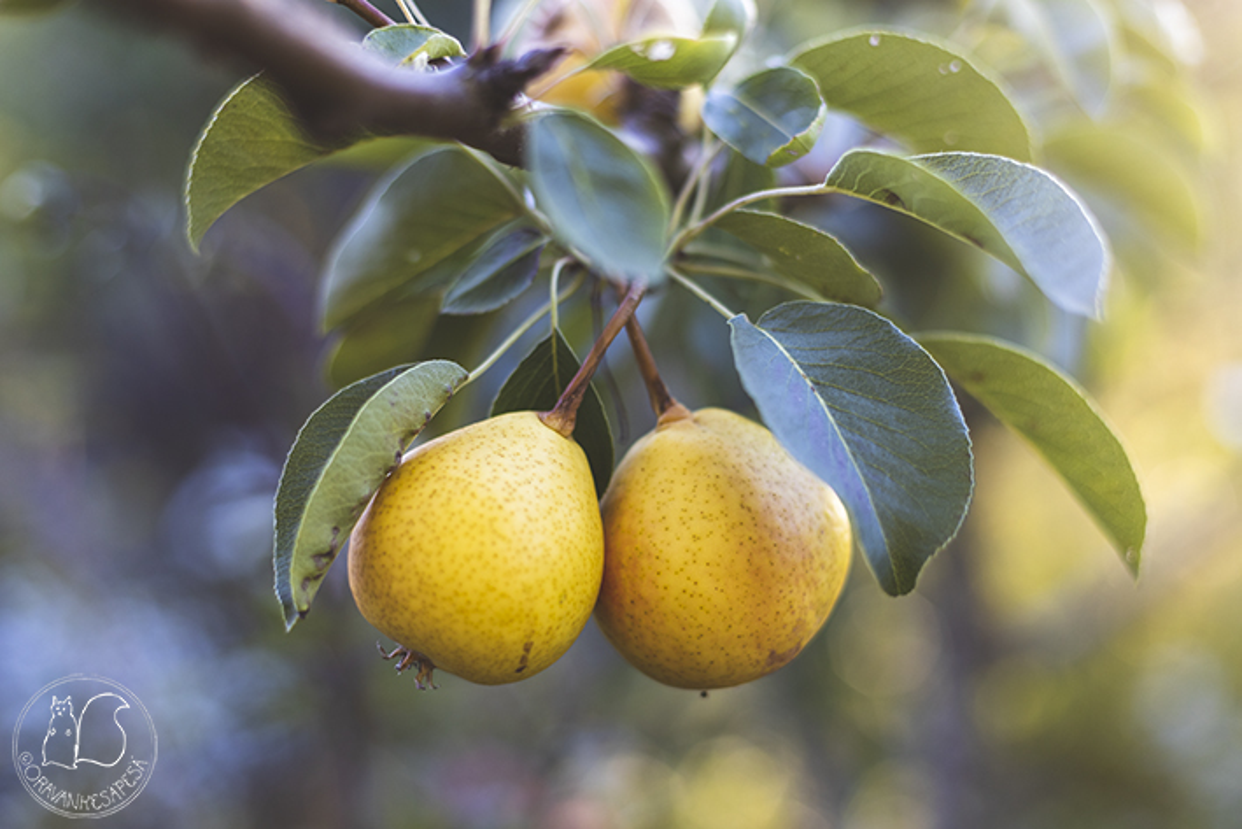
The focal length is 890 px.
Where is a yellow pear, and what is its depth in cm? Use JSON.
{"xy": [719, 552], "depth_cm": 20.0}
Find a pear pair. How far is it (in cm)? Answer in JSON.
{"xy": [633, 556], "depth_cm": 20.7}
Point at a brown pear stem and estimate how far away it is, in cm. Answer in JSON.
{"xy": [591, 365], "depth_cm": 21.2}
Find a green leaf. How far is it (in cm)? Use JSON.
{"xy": [862, 425], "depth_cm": 18.5}
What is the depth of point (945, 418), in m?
0.180
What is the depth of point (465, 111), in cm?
16.5
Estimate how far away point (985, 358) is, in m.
0.234
